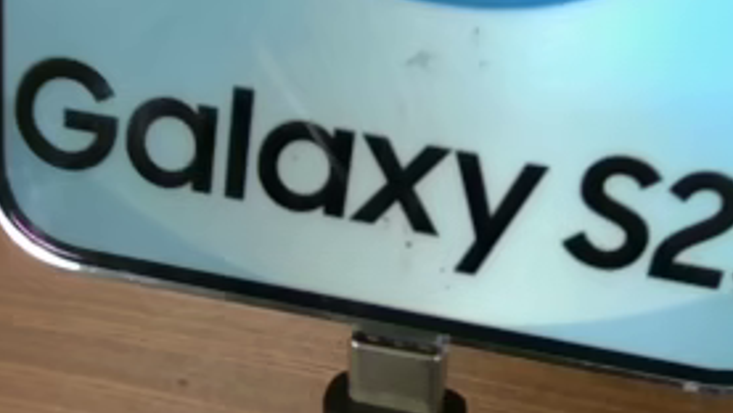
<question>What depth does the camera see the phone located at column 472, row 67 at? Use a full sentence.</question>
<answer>From the lens, the phone located at column 472, row 67 is about 6.2 centimeters away.</answer>
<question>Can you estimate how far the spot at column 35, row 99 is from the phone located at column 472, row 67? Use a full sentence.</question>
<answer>The distance of the phone located at column 472, row 67 from the spot at column 35, row 99 is about 3.4 centimeters.</answer>
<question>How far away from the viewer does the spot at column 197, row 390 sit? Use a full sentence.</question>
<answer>The camera sees the spot at column 197, row 390 at a depth of 29.0 centimeters.</answer>
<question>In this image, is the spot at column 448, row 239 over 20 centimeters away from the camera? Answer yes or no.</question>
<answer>no</answer>
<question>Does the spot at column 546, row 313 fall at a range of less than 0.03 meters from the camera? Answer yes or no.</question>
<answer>no</answer>
